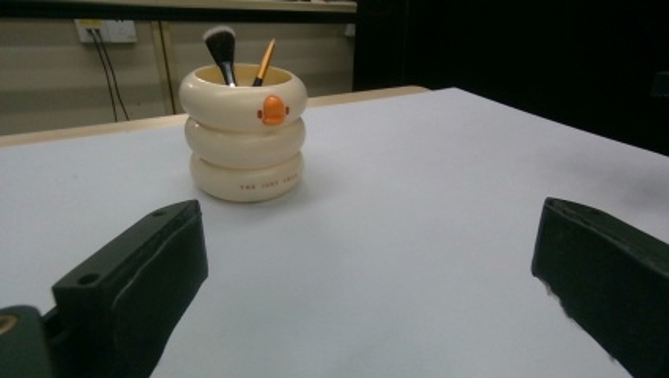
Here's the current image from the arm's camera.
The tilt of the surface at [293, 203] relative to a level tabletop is 0 degrees.
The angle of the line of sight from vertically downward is 58 degrees.
